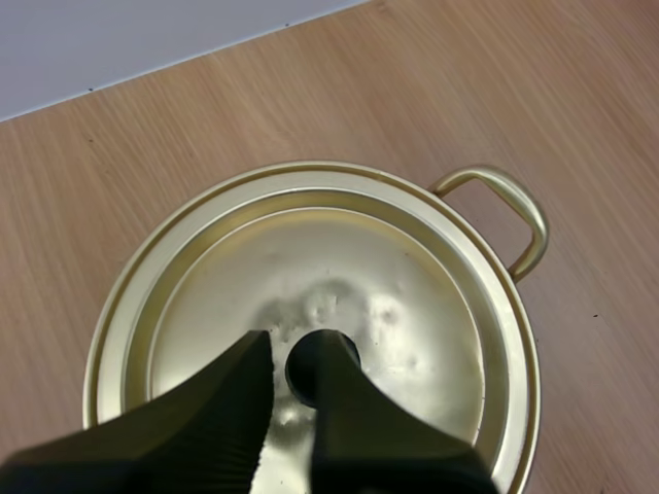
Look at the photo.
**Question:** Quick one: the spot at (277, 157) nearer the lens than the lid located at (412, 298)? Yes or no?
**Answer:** No.

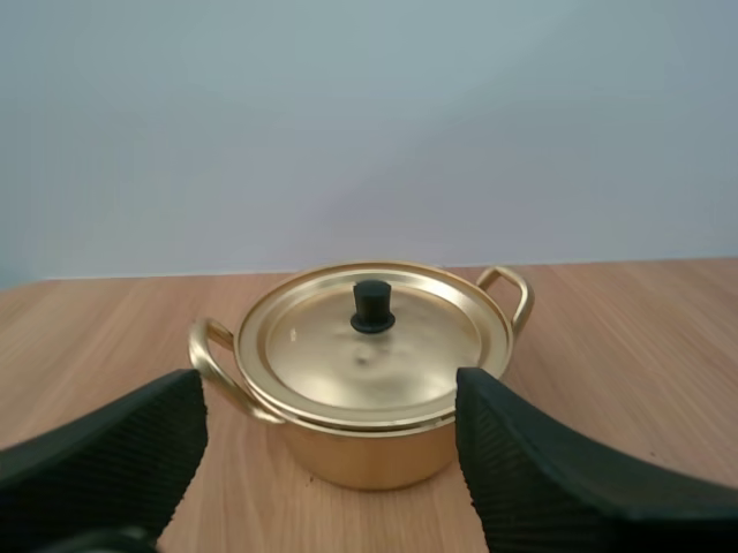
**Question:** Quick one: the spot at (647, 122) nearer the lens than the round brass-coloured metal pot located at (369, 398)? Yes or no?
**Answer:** No.

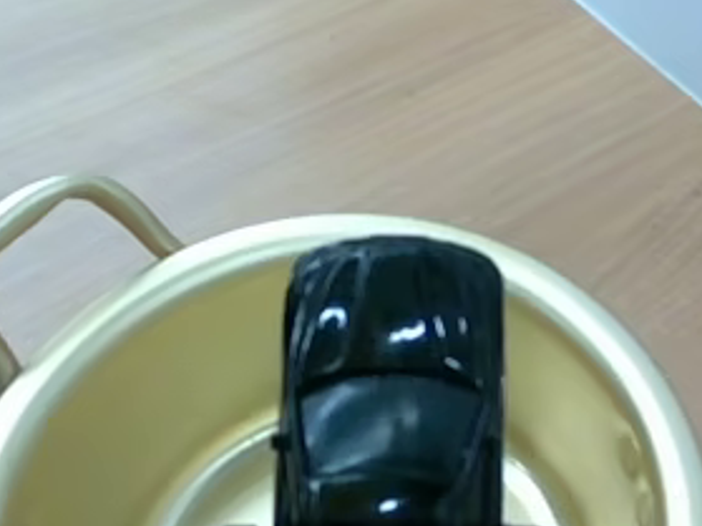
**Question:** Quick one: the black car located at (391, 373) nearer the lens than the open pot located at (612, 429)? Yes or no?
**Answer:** Yes.

